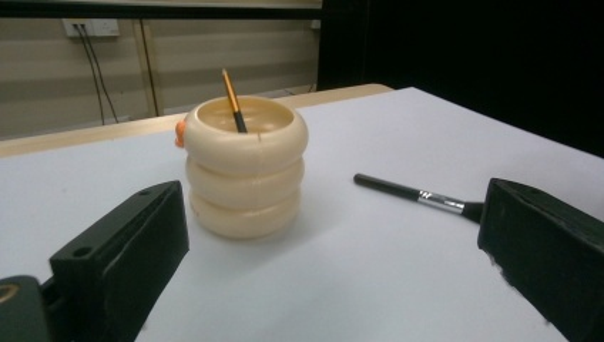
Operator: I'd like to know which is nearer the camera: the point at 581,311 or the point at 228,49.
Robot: the point at 581,311
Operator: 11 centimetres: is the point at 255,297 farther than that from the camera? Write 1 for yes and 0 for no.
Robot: 1
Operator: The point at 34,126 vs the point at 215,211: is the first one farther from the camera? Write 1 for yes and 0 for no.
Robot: 1
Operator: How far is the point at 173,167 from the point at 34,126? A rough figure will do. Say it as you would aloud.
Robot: one hundred twenty-four centimetres
